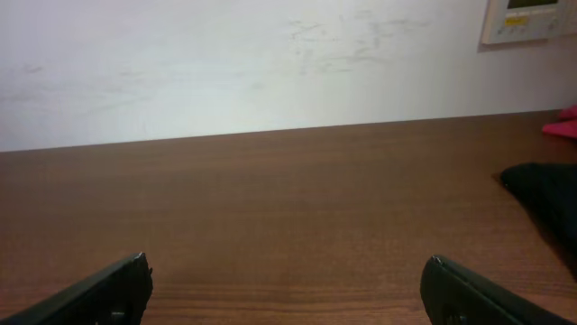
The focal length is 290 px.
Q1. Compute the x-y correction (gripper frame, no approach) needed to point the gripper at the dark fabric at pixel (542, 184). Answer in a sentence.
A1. The in-plane displacement from the gripper axis to the dark fabric at pixel (542, 184) amounts to 30.9cm to the right and 10.0cm down.

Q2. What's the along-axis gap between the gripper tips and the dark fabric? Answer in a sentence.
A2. Measured along the approach axis, the fingertips are short of the dark fabric by 23.8cm.

